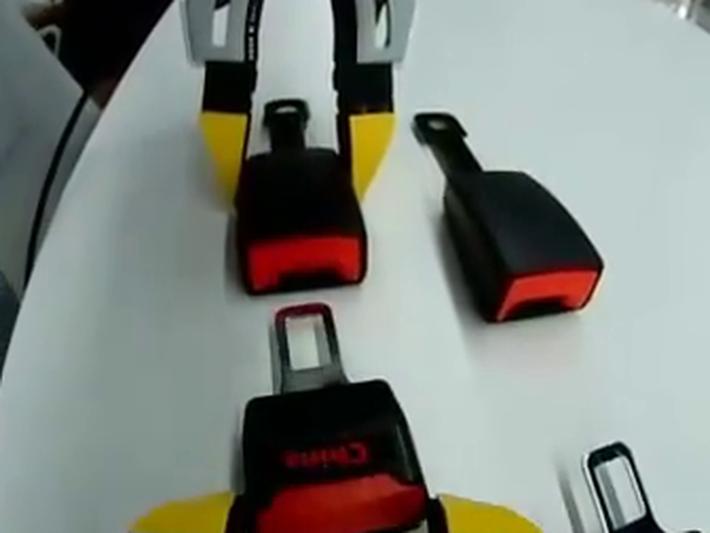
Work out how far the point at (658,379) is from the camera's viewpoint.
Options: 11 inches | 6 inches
6 inches
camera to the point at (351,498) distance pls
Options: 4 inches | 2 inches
4 inches
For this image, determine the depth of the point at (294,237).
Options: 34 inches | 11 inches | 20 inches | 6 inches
6 inches
